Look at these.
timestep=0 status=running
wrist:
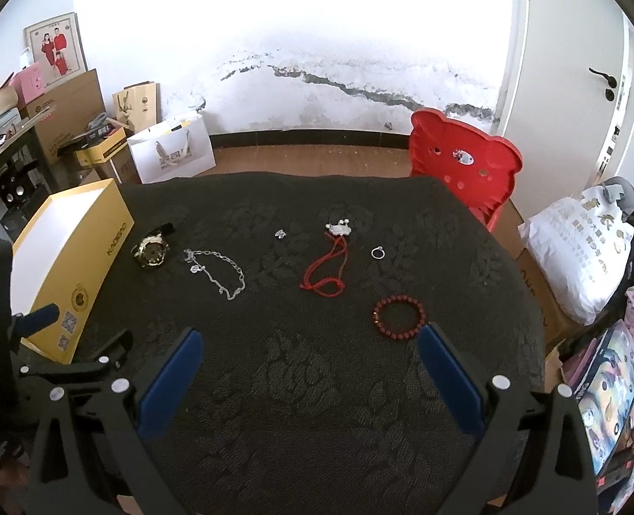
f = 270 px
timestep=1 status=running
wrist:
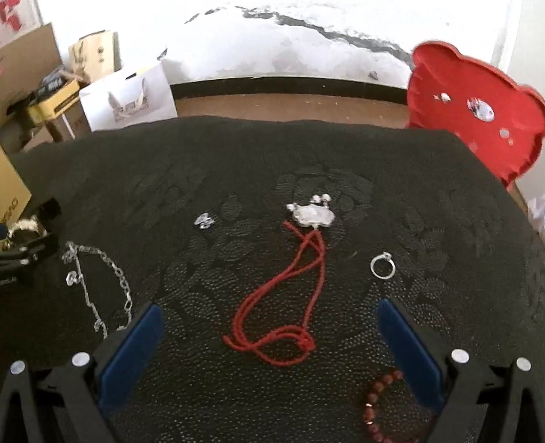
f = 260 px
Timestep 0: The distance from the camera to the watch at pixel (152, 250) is 34 centimeters.
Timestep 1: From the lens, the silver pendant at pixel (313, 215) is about 21 centimeters away.
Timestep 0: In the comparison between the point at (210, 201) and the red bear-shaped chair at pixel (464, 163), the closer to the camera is the point at (210, 201).
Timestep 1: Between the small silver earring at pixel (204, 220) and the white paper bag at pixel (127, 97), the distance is 113 centimeters.
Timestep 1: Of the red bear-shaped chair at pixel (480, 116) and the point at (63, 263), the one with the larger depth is the red bear-shaped chair at pixel (480, 116).
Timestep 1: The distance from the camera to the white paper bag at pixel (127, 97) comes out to 98 centimeters.
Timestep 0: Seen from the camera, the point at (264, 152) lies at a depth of 152 centimeters.
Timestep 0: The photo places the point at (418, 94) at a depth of 130 centimeters.
